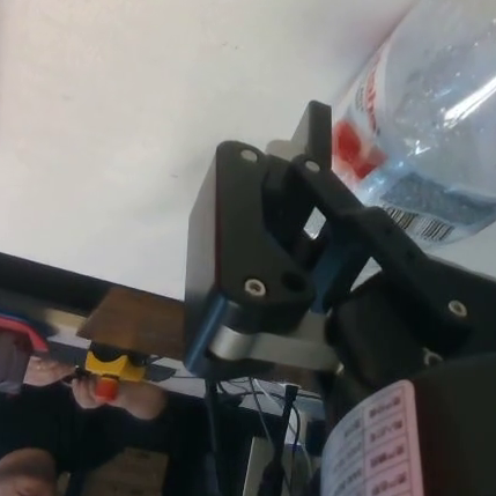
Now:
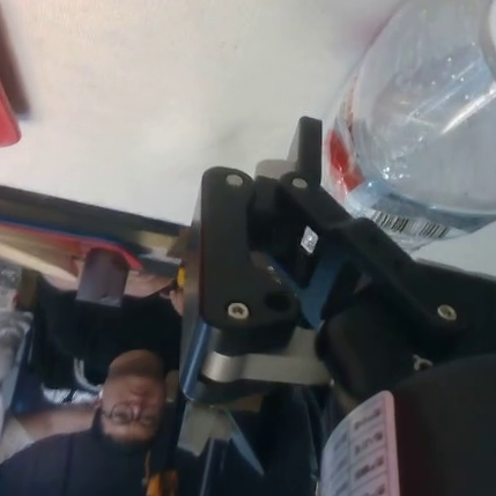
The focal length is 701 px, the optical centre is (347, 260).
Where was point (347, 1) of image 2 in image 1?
out of view
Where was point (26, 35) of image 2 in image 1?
[9, 28]
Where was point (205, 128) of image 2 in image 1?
[176, 153]
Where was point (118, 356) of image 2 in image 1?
[6, 455]
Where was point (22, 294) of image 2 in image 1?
out of view
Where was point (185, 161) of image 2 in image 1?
[143, 196]
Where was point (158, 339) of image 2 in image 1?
[53, 436]
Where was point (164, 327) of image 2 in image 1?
[61, 423]
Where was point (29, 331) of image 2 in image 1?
out of view
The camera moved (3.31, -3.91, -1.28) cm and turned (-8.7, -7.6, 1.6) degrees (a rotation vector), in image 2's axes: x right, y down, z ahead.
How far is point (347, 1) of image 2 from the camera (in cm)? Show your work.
Same point in image 1: out of view, so can't triangulate
Depth by eye ~ 22.6 cm
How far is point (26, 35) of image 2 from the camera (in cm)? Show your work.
Same point in image 1: (9, 28)
Lens distortion: small
With the camera's turn undone = (9, 28) rotated by (8.7, 7.6, -1.6) degrees = (93, -72)
Shift in y = -72 - 35 = -107 px
Pixels from centre = -72 - 260 = -332 px
Depth = (focal length * move down - pixels from centre * move ahead) / shift = (701 * (-3.91) - (-332) * (-1.28)) / (-107) = (-2740.91 - 424.96) / (-107) = -3165.87 / (-107) = 29.6 cm
